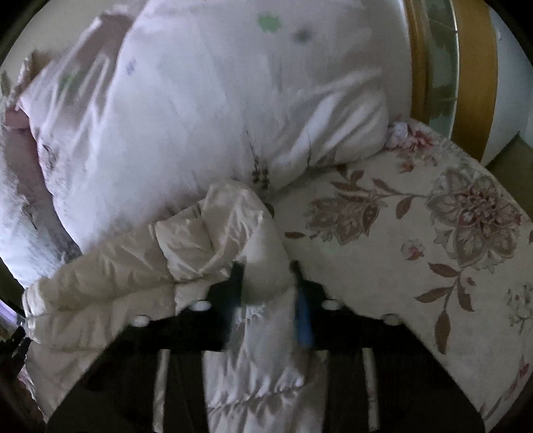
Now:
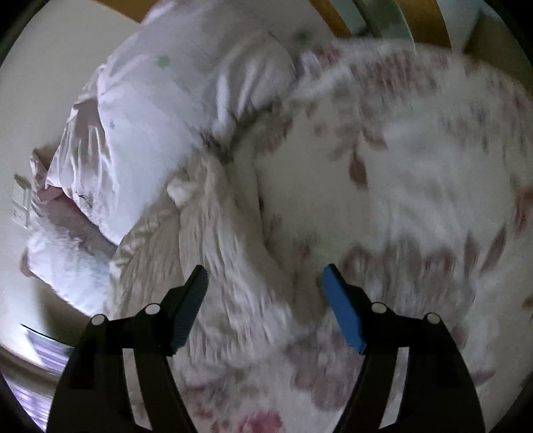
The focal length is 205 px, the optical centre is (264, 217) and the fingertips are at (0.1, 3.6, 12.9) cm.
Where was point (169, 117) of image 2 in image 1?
[229, 107]
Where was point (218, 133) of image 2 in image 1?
[277, 169]
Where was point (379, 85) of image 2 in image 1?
[473, 221]
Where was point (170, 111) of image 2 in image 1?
[236, 99]
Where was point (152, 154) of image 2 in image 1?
[168, 147]
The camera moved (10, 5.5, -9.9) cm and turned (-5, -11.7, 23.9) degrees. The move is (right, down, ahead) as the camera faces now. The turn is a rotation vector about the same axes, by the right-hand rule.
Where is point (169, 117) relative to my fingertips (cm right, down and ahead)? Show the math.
In image 1: (229, 107)
Lens distortion: too large to triangulate
Estimated depth ≈ 24.4 cm
Right of the camera ≈ -13.5 cm
Down from the camera ≈ -14.2 cm
Offset = (right, down, depth) - fingertips = (-13.5, -14.2, 24.4) - (0.1, 3.6, 12.9) = (-13.6, -17.8, 11.5) cm
Is that point where the fingertips would close? no
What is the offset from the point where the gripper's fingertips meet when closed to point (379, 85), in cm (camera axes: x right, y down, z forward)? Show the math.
In image 1: (473, 221)
Lens distortion: too large to triangulate
Estimated depth ≈ 18.4 cm
Right of the camera ≈ 14.2 cm
Down from the camera ≈ -16.3 cm
Offset = (right, down, depth) - fingertips = (14.2, -16.3, 18.4) - (0.1, 3.6, 12.9) = (14.1, -19.9, 5.5) cm
Is that point where the fingertips would close? no
